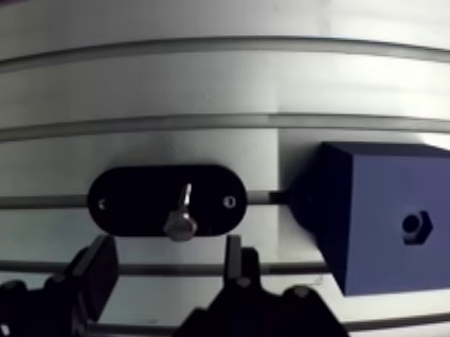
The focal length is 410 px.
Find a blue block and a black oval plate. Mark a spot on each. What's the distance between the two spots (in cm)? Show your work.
Blue block: pixel (383, 195), depth ≈ 19.4 cm
Black oval plate: pixel (133, 193), depth ≈ 24.9 cm
Difference in the image plane ≈ 13.9 cm
Depth difference = 24.9 - 19.4 = 5.5 cm
Distance = √(difference in the image plane² + depth difference²) = √(13.9² + 5.5²) = 14.9 cm
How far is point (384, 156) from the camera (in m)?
0.190
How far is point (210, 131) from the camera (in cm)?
25.4
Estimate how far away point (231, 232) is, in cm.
27.1
